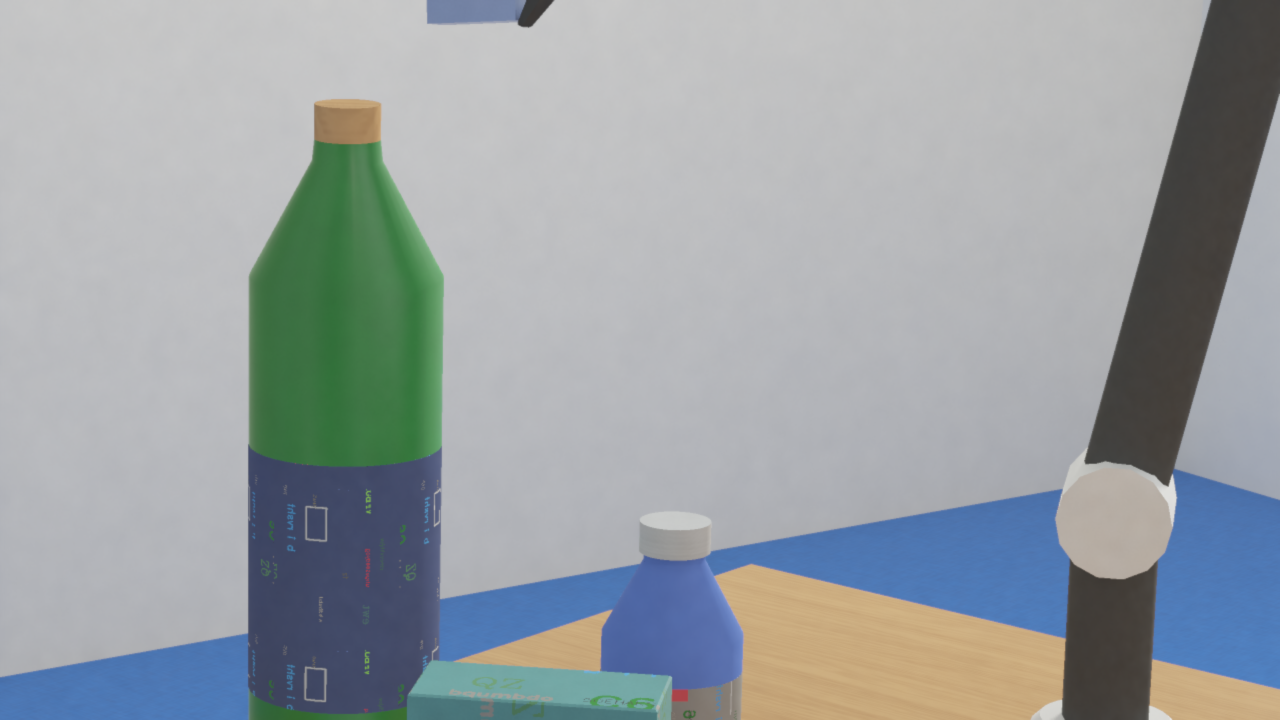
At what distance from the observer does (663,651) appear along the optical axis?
56.58 inches

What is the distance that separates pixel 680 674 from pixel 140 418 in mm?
3352

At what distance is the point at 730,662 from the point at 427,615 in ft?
0.628

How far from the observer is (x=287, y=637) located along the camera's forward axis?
1.569 m

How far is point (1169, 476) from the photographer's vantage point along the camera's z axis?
5.170ft

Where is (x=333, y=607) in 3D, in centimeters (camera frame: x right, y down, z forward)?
(-13.7, 11.1, 156.0)

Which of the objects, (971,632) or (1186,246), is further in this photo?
(971,632)

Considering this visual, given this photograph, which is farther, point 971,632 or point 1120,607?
point 971,632

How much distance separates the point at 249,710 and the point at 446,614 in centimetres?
340.2

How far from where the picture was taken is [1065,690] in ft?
5.262

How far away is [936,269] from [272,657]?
4.021 meters

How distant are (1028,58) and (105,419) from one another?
170.1cm

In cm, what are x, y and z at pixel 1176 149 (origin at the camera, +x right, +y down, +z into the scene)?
(23.7, -9.3, 154.1)

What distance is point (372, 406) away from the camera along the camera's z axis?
1543 mm

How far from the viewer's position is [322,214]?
1.541 m

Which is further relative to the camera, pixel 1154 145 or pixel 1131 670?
pixel 1154 145

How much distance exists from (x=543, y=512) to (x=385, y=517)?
3606 millimetres

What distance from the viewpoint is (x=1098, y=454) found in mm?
1571

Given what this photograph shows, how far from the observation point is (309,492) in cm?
155.1

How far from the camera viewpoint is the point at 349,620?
156.2 centimetres

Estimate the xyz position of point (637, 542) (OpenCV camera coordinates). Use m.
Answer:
(-0.004, 0.276, 5.277)

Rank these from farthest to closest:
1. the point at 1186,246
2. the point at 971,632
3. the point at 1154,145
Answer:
the point at 1154,145, the point at 971,632, the point at 1186,246

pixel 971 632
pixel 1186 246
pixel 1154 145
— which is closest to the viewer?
pixel 1186 246
